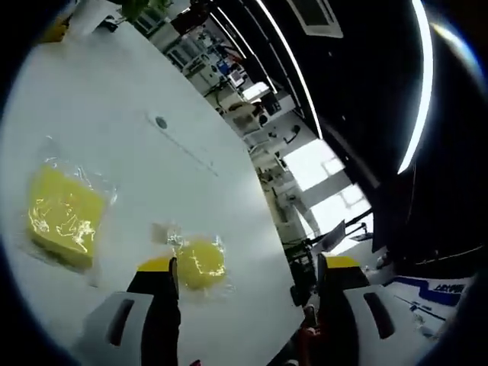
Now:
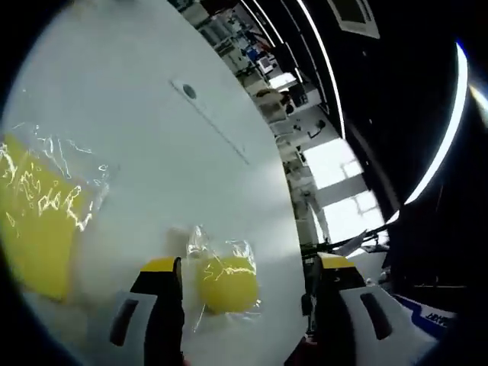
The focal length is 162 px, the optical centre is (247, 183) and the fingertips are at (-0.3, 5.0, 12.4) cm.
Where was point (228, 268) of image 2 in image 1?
[200, 252]
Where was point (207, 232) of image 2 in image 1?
[181, 225]
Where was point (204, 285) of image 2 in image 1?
[183, 265]
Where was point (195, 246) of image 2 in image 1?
[174, 236]
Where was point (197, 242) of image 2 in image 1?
[175, 233]
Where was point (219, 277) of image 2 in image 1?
[194, 260]
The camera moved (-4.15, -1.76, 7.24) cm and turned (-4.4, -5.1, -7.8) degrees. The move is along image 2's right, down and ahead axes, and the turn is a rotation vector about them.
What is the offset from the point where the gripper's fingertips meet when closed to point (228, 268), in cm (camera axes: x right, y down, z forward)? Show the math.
Same point in image 1: (200, 252)
Lens distortion: small
Without the rotation = (200, 252) rotated by (4.4, 5.1, 7.8) degrees = (209, 231)
Disparity in y = 231 − 268 = -37 px
Pixels from centre = 231 − 183 = 48 px
Depth = (focal length × move down − pixels from centre × move ahead) / disparity = (162 × (-1.76) − 48 × 7.24) / (-37) = (-285.12 − 347.52) / (-37) = -632.64 / (-37) = 17.1 cm
Right of the camera ≈ -2.2 cm
Down from the camera ≈ 10.1 cm
Offset = (right, down, depth) − fingertips = (-2.2, 10.1, 17.1) − (-0.3, 5.0, 12.4) = (-1.9, 5.1, 4.7) cm
Would closing now pinch that exact spot? no
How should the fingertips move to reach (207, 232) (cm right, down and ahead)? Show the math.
Same point in image 1: (181, 225)
Lens distortion: too large to triangulate
Depth by eye ≈ 21.3 cm
Right of the camera ≈ -5.5 cm
Down from the camera ≈ 6.9 cm
Offset = (right, down, depth) − fingertips = (-5.5, 6.9, 21.3) − (-0.3, 5.0, 12.4) = (-5.2, 1.9, 8.9) cm
Would closing now pinch that exact spot? no
